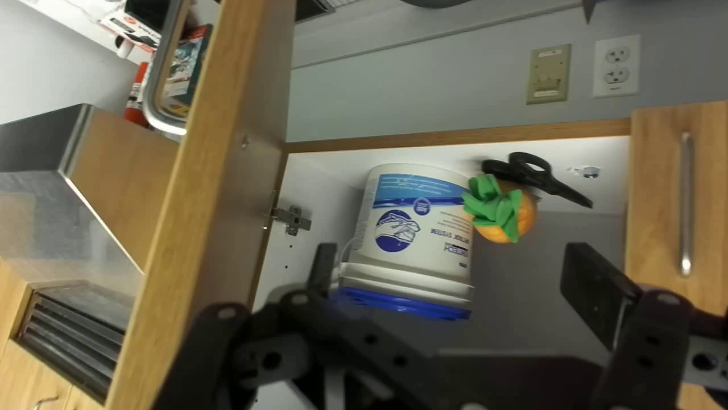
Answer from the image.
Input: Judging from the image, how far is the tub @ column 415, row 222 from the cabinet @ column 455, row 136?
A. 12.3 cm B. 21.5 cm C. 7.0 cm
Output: A.
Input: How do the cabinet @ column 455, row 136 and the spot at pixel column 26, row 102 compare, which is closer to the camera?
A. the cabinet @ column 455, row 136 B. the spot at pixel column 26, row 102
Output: A.
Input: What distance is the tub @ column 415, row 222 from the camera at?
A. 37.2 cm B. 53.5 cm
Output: B.
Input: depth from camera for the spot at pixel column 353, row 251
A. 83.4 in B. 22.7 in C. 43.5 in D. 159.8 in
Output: B.
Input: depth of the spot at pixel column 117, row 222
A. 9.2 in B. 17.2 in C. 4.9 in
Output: B.
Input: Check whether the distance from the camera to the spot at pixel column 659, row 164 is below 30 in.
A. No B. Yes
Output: B.
